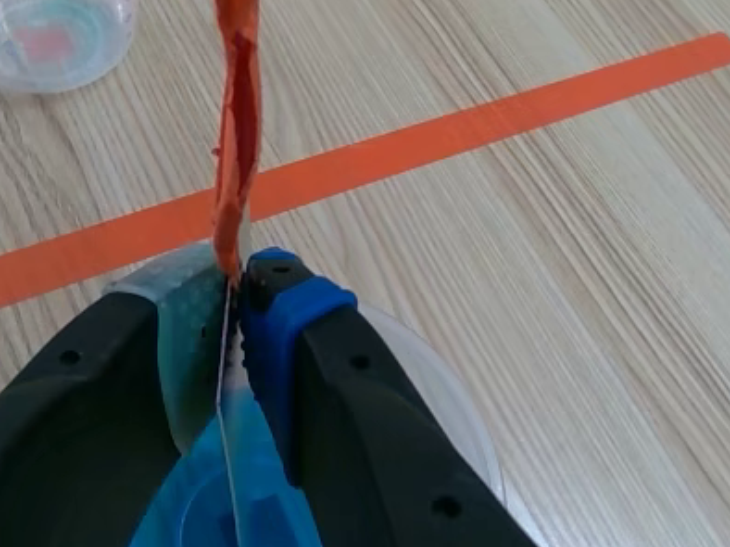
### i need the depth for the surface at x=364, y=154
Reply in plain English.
The z-distance from the camera to the surface at x=364, y=154 is 12.1 inches.

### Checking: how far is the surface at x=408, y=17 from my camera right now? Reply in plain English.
The surface at x=408, y=17 has a depth from the camera of 13.7 inches.

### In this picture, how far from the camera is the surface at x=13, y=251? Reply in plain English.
From the lens, the surface at x=13, y=251 is about 10.0 inches away.

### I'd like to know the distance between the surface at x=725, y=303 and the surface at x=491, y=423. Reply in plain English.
A straight line from the surface at x=725, y=303 to the surface at x=491, y=423 would be 4.8 inches long.

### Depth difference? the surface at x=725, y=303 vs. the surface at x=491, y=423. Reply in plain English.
The range offset of the surface at x=725, y=303 beyond the surface at x=491, y=423 is 1.8 inches.

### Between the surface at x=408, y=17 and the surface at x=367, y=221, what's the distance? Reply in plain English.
The segment joining the surface at x=408, y=17 and the surface at x=367, y=221 has a length of 4.6 inches.

